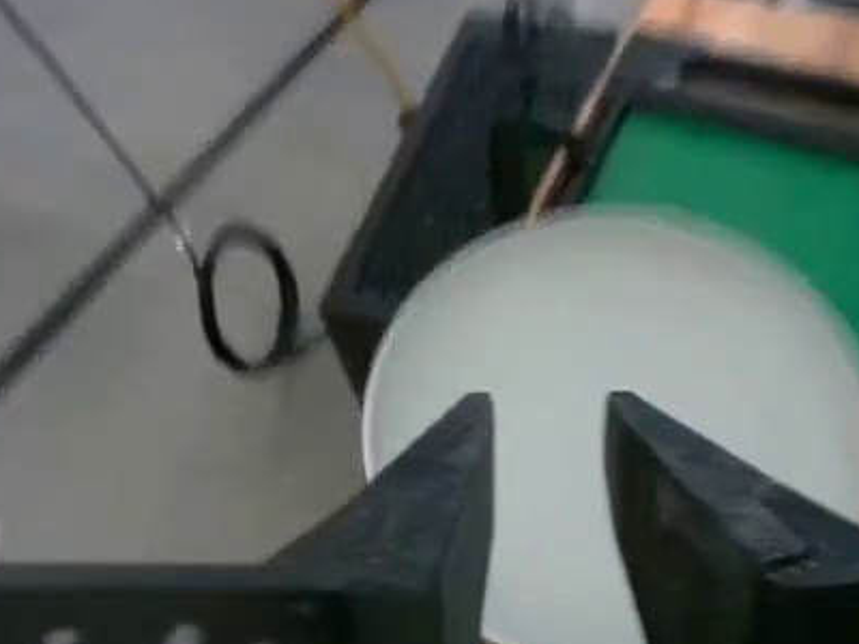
**how far do I still have to push forward to be even with the pale plate at (638,372)
(A) 83 mm
(B) 262 mm
(C) 147 mm
(D) 466 mm**
(C)

**Looking at this frame, should the TCP go left to align with the pale plate at (638,372)?
(A) Yes
(B) No**
(B)

